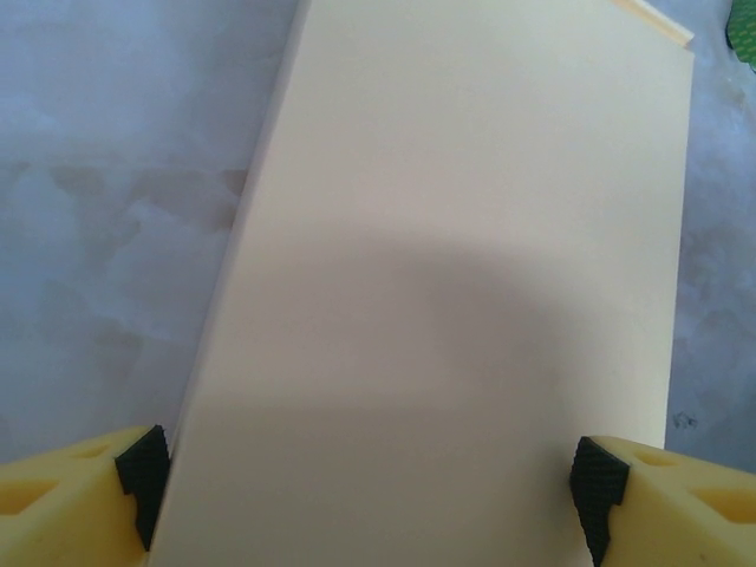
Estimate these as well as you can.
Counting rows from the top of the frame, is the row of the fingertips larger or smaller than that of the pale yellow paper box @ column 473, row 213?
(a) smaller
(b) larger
b
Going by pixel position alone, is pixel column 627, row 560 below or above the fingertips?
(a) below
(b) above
a
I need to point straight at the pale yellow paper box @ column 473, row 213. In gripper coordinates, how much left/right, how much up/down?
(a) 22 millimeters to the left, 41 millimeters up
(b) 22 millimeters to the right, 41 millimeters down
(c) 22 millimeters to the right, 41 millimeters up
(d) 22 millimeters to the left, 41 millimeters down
c
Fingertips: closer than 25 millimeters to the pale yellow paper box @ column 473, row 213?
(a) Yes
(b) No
b
